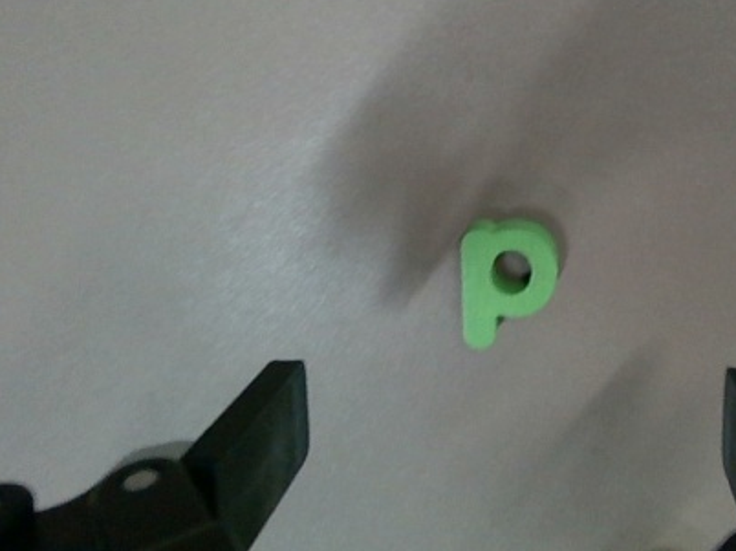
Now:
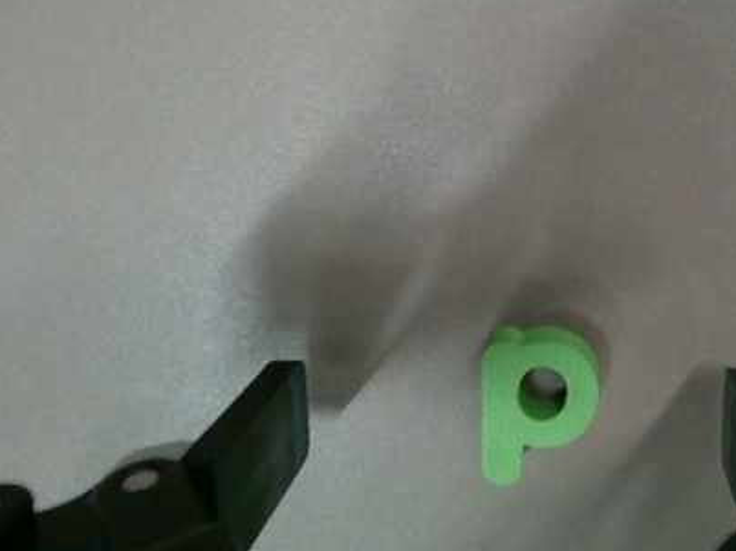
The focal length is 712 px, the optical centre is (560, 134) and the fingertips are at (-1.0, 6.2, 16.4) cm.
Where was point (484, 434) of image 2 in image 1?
[464, 307]
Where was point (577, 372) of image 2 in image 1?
[539, 254]
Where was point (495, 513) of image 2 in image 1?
[475, 375]
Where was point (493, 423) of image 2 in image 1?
[471, 297]
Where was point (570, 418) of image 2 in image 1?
[534, 292]
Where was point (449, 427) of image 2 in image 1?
[436, 305]
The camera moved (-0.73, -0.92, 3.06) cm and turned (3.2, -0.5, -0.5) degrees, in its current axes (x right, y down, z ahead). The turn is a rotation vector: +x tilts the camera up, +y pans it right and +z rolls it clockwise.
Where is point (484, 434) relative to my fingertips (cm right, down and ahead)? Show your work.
Match in image 1: (464, 307)
Lens distortion: small
With the camera's turn undone = (464, 307) rotated by (-3.2, 0.5, 0.5) degrees = (467, 349)
Parallax in y = 349 − 434 = -85 px
Pixels from centre = 349 − 134 = 215 px
Depth = (focal length × move down − pixels from centre × move ahead) / parallax = (712 × (-0.92) − 215 × 3.06) / (-85) = (-655.04 − 657.9) / (-85) = -1312.94 / (-85) = 15.4 cm
Right of the camera = (x − centre x) × depth / focal length = (484 − 560) × 15.4 / 712 = -1.6 cm
Down from the camera = (y − centre y) × depth / focal length = (434 − 134) × 15.4 / 712 = 6.5 cm
From the fingertips = (right, down, depth) − fingertips = (-1.6, 6.5, 15.4) − (-1.0, 6.2, 16.4) = (-0.6, 0.3, -1.0) cm
Between the fingers? yes
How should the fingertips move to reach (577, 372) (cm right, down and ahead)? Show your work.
Match in image 1: (539, 254)
Lens distortion: small
With the camera's turn undone = (539, 254) rotated by (-3.2, 0.5, 0.5) degrees = (544, 295)
Parallax in y = 295 − 372 = -77 px
Pixels from centre = 295 − 134 = 161 px
Depth = (focal length × move down − pixels from centre × move ahead) / parallax = (712 × (-0.92) − 161 × 3.06) / (-77) = (-655.04 − 492.66) / (-77) = -1147.7 / (-77) = 14.9 cm
Right of the camera = (x − centre x) × depth / focal length = (577 − 560) × 14.9 / 712 = 0.4 cm
Down from the camera = (y − centre y) × depth / focal length = (372 − 134) × 14.9 / 712 = 5.0 cm
From the fingertips = (right, down, depth) − fingertips = (0.4, 5.0, 14.9) − (-1.0, 6.2, 16.4) = (1.4, -1.2, -1.5) cm
Between the fingers? maybe
